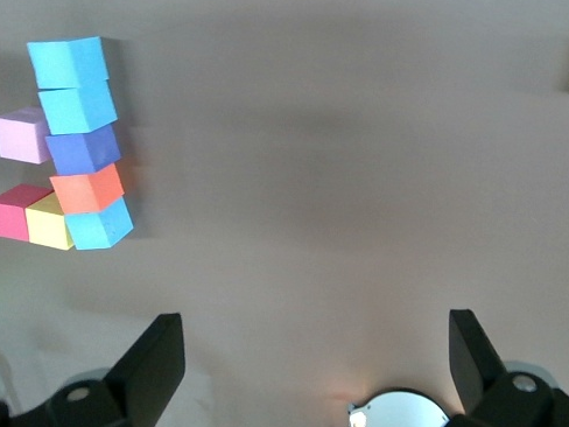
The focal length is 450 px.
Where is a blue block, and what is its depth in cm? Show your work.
Pixel: (76, 111)
Endpoints: (75, 89), (82, 132)
Span in the image = √((82 - 75)² + (132 - 89)²) = 44 px
Actual span ≈ 5.5 cm
Depth = focal length × actual span / span in the image = 450 × 5.5 / 44 = 56.2 cm
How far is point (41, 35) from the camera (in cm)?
62.7
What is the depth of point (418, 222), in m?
0.634
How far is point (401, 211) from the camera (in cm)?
63.2
